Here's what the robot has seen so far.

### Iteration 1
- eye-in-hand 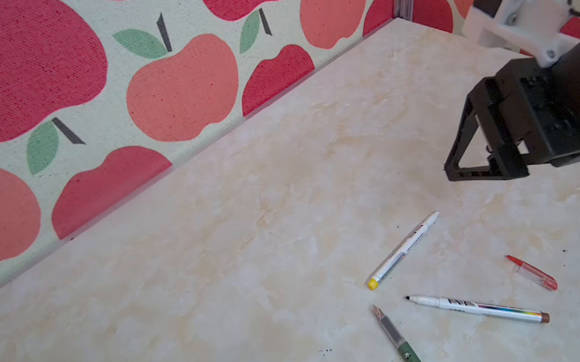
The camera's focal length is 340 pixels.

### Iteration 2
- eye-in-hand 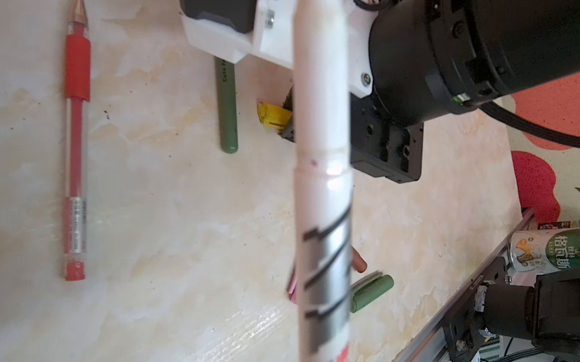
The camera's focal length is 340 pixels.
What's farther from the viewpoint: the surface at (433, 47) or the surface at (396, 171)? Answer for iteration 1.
surface at (433, 47)

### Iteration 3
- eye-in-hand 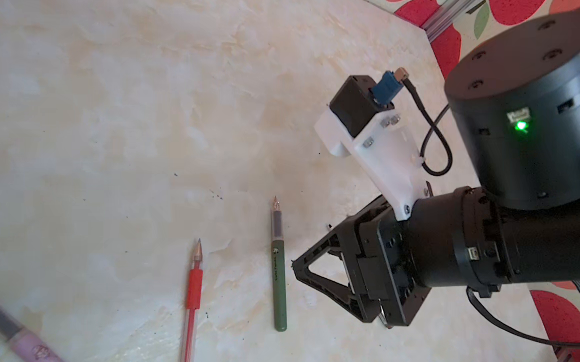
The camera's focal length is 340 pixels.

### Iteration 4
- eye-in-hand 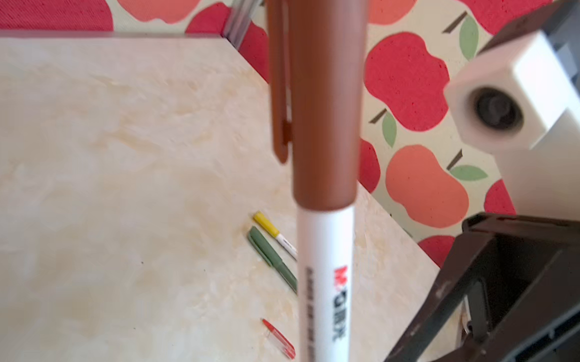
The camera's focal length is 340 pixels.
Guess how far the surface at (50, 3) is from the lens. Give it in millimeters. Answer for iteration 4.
509

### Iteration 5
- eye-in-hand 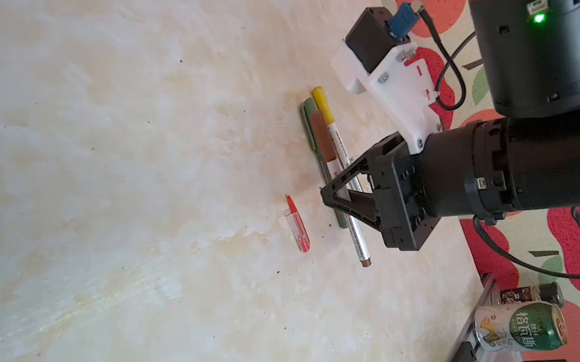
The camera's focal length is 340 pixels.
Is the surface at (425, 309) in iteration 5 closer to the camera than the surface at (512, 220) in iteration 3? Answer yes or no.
no
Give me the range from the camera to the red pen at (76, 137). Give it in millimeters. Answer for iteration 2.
181
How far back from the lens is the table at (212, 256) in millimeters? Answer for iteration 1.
424
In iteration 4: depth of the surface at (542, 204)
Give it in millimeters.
141
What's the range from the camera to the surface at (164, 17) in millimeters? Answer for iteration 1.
503
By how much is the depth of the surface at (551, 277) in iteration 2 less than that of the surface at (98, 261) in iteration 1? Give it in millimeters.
91
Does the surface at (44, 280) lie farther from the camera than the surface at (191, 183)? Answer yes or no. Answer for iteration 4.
no
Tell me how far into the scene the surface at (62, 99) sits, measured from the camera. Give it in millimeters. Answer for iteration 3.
290
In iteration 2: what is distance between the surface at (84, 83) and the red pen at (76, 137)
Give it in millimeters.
26
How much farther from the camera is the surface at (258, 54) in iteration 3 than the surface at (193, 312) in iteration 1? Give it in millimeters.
59
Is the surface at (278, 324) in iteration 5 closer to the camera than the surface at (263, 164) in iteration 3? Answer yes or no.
yes
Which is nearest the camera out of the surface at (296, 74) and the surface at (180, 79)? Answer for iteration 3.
surface at (180, 79)
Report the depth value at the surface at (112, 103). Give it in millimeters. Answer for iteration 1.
501
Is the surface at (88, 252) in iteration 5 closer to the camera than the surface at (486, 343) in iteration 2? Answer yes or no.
yes
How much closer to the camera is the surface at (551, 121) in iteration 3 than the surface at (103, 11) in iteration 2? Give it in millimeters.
84
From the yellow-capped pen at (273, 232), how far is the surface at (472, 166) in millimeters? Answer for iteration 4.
420
